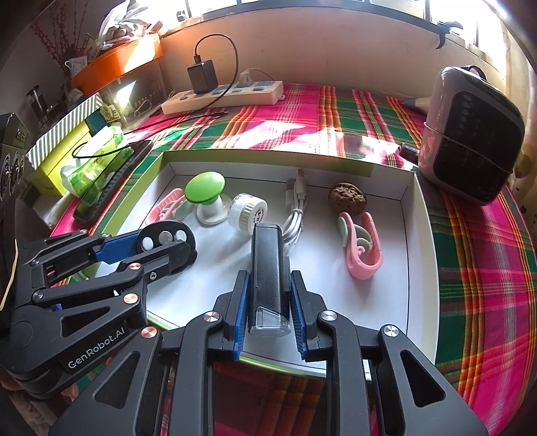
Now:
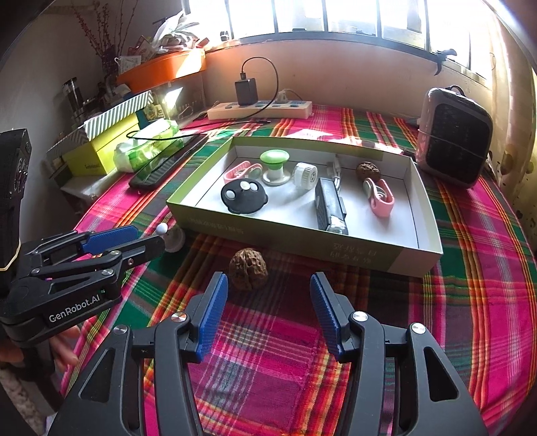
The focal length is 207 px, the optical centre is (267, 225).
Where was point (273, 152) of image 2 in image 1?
[203, 179]
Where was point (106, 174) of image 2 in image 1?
[62, 197]
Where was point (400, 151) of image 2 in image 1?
[396, 147]
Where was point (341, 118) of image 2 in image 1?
[319, 101]
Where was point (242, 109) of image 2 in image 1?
[198, 99]
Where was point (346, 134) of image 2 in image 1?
[324, 124]
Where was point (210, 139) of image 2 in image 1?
[155, 146]
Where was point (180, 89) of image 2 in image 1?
[133, 83]
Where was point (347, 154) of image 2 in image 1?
[317, 167]
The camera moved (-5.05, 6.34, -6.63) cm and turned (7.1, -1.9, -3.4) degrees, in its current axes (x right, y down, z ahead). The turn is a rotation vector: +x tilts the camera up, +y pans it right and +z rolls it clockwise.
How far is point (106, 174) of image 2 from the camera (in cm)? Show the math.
Same point in image 1: (62, 197)
Lens distortion: too large to triangulate
Depth ≈ 35.3 cm
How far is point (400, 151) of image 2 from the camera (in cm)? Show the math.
Same point in image 1: (396, 147)
Lens distortion: too large to triangulate
Depth ≈ 28.2 cm
